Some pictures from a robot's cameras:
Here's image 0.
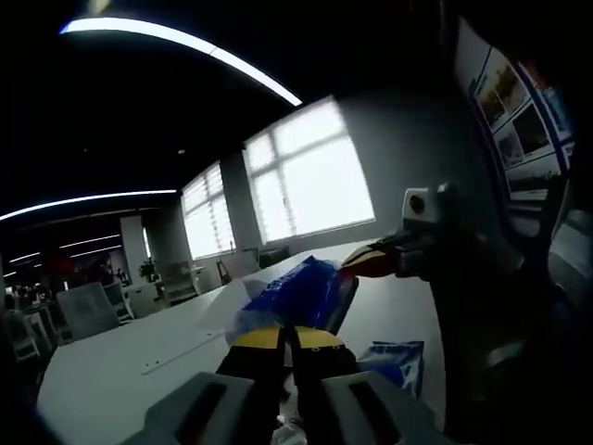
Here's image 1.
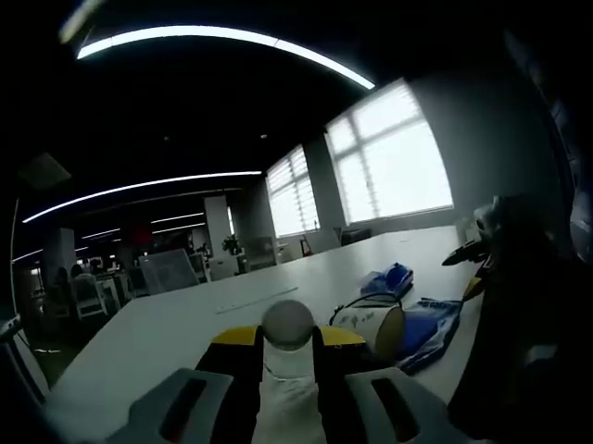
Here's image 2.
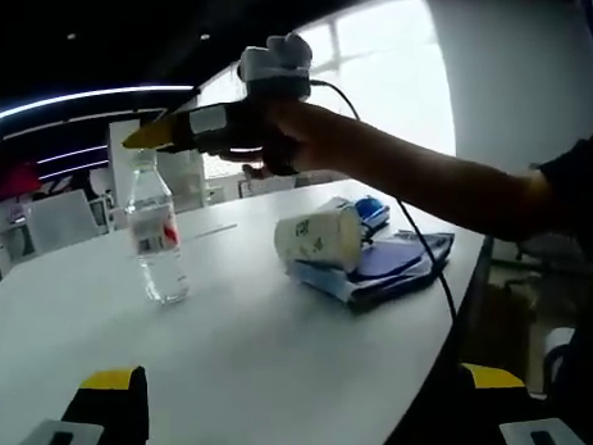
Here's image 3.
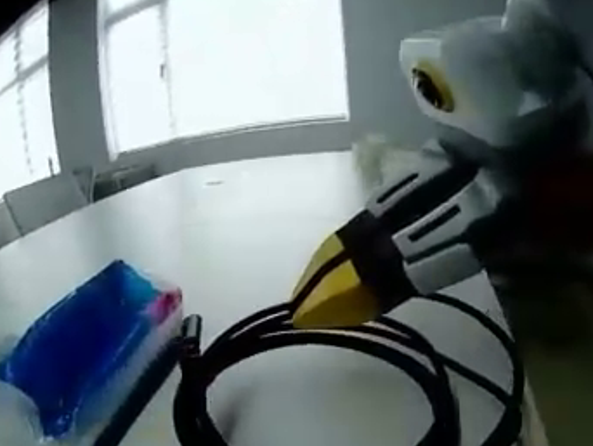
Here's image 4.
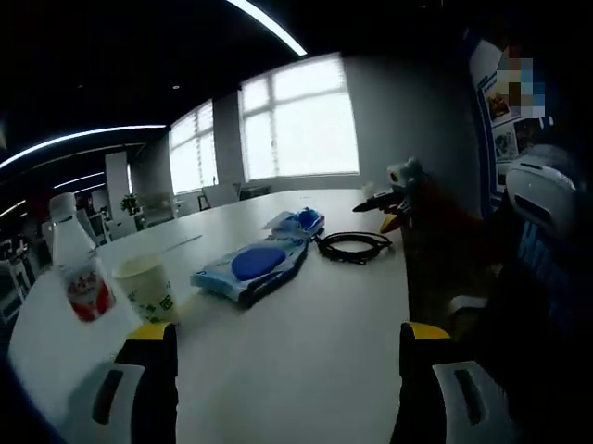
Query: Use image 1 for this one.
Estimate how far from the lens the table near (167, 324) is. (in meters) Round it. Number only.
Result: 0.5
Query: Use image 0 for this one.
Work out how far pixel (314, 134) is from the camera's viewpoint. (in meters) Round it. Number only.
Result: 2.5
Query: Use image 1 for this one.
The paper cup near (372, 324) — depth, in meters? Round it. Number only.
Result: 0.2
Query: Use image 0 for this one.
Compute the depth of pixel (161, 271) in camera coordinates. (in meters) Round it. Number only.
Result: 2.3
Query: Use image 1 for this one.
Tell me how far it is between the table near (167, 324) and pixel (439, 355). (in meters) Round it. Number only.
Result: 0.7
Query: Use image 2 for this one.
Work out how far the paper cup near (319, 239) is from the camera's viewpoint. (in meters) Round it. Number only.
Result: 0.3
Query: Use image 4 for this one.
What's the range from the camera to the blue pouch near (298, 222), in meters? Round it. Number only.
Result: 0.4
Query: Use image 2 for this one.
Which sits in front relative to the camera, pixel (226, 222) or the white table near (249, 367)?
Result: white table near (249, 367)
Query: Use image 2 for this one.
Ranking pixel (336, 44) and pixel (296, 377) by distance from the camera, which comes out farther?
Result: pixel (336, 44)
